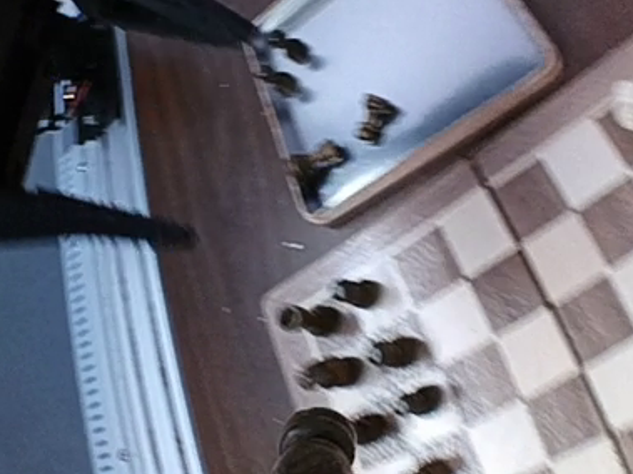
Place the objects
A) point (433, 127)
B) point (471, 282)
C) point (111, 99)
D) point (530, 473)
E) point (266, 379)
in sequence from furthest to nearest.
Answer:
point (111, 99), point (266, 379), point (433, 127), point (471, 282), point (530, 473)

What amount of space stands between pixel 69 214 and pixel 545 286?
189 mm

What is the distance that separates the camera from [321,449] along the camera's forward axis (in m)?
0.102

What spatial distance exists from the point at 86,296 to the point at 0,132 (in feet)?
1.086

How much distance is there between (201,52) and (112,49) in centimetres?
14.8

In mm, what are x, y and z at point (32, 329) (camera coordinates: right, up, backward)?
(-290, -99, -529)

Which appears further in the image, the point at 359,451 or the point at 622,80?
the point at 359,451

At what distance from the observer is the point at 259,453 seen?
0.336 m

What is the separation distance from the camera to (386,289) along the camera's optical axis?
278 mm

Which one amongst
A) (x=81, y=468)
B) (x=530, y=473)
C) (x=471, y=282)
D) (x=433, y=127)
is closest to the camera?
(x=530, y=473)

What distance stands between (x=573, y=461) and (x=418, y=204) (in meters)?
0.141

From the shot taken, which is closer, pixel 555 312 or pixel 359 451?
pixel 555 312

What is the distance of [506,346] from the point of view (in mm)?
237

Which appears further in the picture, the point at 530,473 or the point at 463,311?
the point at 463,311

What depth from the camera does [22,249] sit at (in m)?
0.571

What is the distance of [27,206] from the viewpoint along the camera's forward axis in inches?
5.81

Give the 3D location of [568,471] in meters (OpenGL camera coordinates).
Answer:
(0.105, -0.099, -0.209)

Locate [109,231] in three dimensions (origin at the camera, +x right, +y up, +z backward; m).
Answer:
(-0.062, 0.001, -0.162)

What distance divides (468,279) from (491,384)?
4.9cm

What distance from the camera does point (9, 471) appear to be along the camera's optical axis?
1.709 feet

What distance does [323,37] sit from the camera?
0.366 m

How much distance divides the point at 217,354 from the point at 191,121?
0.185 metres

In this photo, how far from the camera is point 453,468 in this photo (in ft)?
0.788
